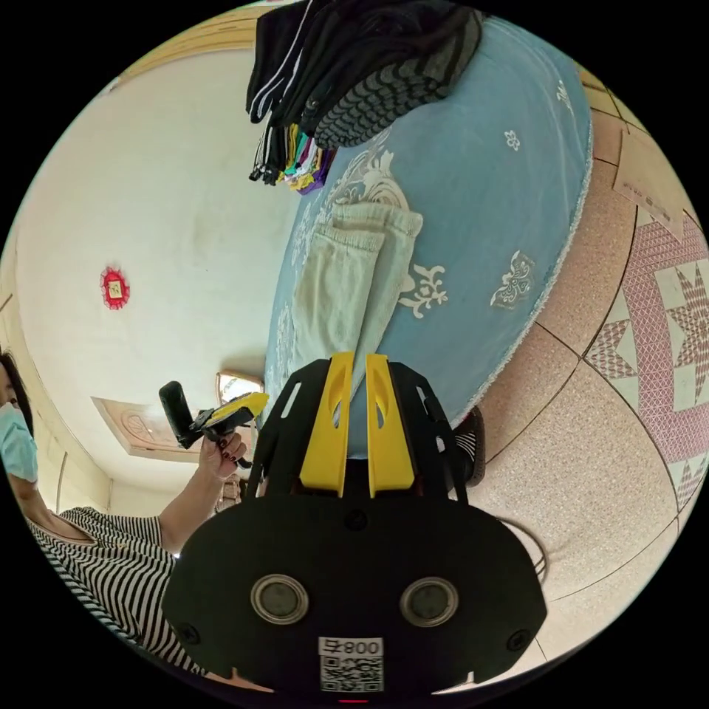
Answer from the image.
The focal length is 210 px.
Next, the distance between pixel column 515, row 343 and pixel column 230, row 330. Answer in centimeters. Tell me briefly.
The Euclidean distance from pixel column 515, row 343 to pixel column 230, row 330 measures 124.8 centimeters.
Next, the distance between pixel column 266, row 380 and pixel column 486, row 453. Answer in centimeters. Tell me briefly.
The Euclidean distance from pixel column 266, row 380 to pixel column 486, row 453 measures 114.4 centimeters.
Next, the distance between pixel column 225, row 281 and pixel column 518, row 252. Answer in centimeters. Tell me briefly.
The Euclidean distance from pixel column 225, row 281 to pixel column 518, row 252 measures 114.1 centimeters.
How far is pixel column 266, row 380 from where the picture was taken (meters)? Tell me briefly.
From the viewpoint of this photo, pixel column 266, row 380 is 1.127 meters away.
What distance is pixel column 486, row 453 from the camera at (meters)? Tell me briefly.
From where the picture was taken, pixel column 486, row 453 is about 0.642 meters away.
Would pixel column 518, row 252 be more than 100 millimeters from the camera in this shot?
yep
